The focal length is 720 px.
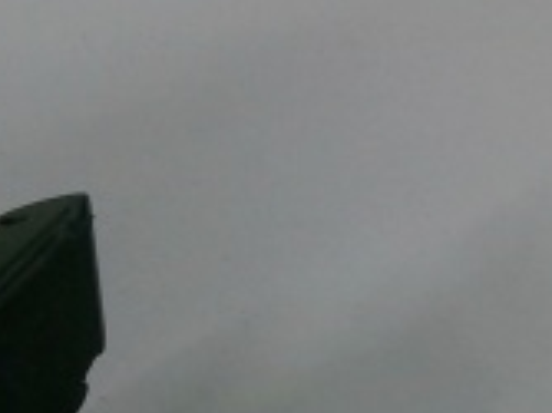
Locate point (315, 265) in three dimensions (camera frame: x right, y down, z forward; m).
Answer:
(0.008, 0.012, 0.141)

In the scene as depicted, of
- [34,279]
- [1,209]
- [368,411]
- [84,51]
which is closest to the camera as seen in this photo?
[34,279]

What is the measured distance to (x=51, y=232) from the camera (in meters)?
0.082

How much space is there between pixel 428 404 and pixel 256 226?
4.8 cm

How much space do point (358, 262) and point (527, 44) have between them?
7.7 centimetres

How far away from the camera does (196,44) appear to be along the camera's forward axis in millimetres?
173

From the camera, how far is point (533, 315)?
0.135 meters

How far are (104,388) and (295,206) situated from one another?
50mm

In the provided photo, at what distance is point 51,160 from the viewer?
6.07 inches

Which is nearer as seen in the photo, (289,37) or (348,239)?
(348,239)

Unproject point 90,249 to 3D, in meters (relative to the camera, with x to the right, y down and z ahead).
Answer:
(-0.022, 0.005, 0.089)

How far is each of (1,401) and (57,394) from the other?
0.012 meters

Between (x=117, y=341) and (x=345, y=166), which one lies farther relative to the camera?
(x=345, y=166)

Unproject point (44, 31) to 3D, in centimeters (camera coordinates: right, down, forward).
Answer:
(-5.5, -4.2, 17.5)

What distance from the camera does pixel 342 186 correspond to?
0.497 feet

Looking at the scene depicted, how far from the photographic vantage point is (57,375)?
0.082 m

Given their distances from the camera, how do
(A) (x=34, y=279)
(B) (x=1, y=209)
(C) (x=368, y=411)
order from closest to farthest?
(A) (x=34, y=279), (C) (x=368, y=411), (B) (x=1, y=209)

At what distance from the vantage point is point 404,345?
0.132 m

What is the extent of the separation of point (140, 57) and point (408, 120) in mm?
64

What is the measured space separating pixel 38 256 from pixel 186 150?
8.0cm

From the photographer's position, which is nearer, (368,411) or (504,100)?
(368,411)

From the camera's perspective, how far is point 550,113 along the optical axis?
16.3 cm

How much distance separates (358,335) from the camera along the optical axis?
0.437 ft
